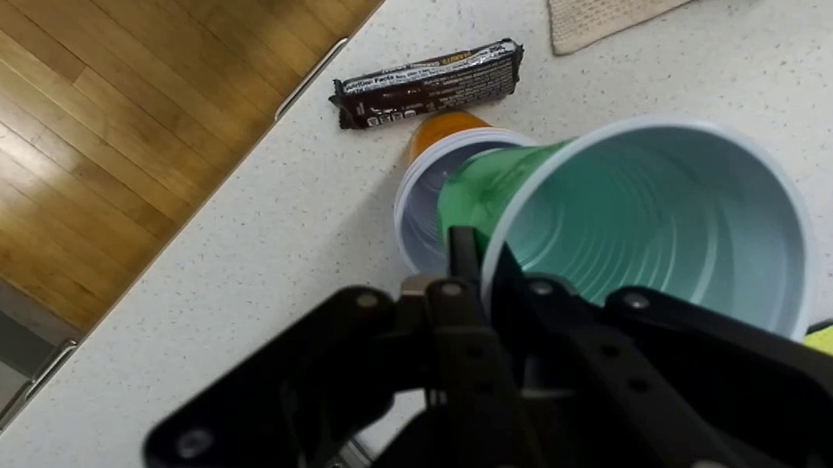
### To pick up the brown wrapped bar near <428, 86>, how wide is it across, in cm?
3.4 centimeters

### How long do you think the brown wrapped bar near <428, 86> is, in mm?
122 millimeters

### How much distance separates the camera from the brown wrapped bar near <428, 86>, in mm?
373 millimeters

